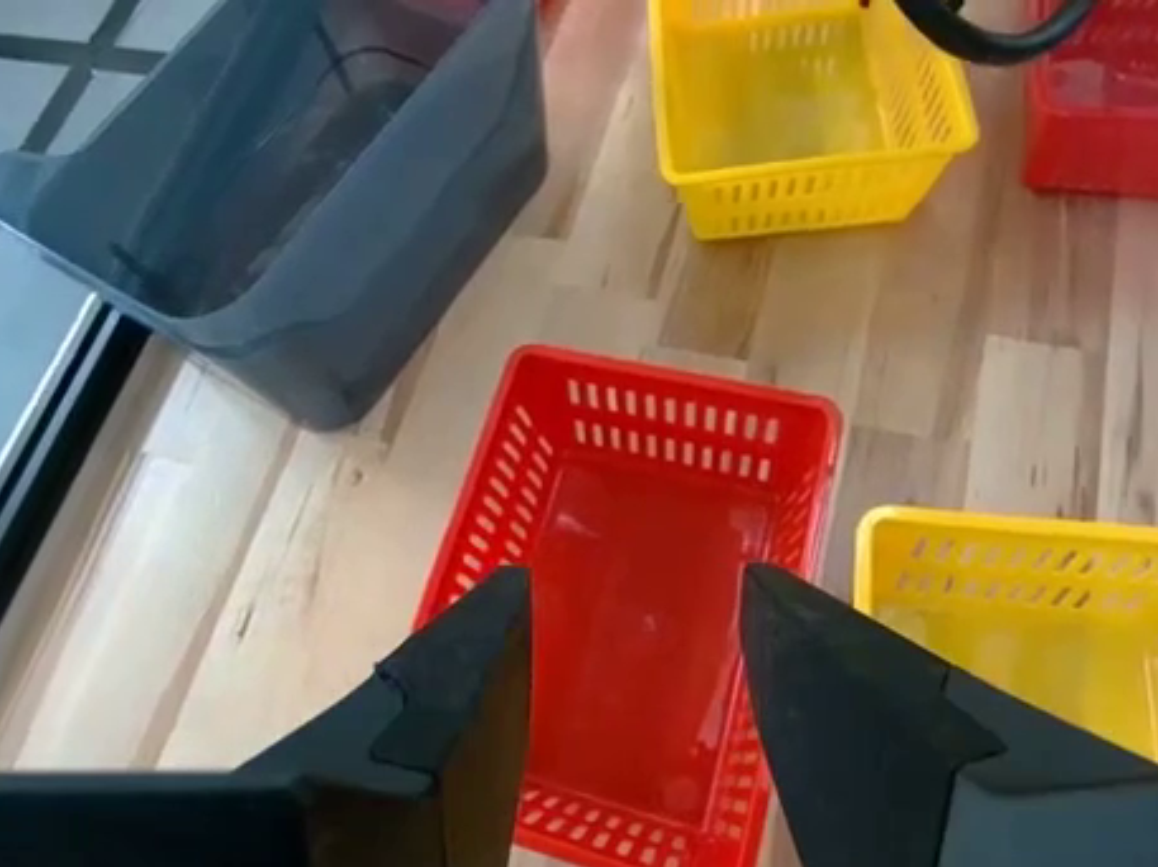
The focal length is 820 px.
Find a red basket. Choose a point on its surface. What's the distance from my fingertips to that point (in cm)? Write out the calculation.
Where the fingertips would meet: at (647, 607), depth ~ 11.0 cm
Red basket: at (647, 482), depth ~ 31.9 cm
Ahead = object depth - fingertip depth = 31.9 - 11.0 = 20.9 cm
Right of the fingertips ~ 2.0 cm
Down from the fingertips ~ -1.2 cm
Distance = sqrt(ahead**2 + right**2 + down**2) = sqrt(20.9**2 + 2.0**2 + (-1.2)**2) = 21.0 cm
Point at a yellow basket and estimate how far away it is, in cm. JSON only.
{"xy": [1126, 622], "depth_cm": 26.8}
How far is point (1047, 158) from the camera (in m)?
0.32
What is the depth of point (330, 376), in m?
0.32
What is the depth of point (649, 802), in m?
0.27
